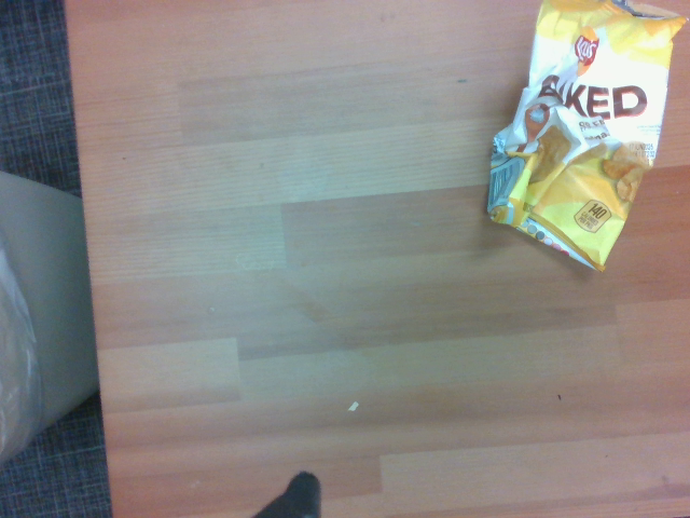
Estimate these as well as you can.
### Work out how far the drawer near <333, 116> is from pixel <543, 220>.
I can't find the drawer in this picture.

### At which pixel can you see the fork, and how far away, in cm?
I'd need a view that shows the fork, and this one doesn't.

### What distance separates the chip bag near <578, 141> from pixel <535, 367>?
About 14.8 cm

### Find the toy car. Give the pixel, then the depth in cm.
There isn't a toy car in this view.

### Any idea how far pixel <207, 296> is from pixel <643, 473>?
About 30.7 cm

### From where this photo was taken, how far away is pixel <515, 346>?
About 43.2 cm

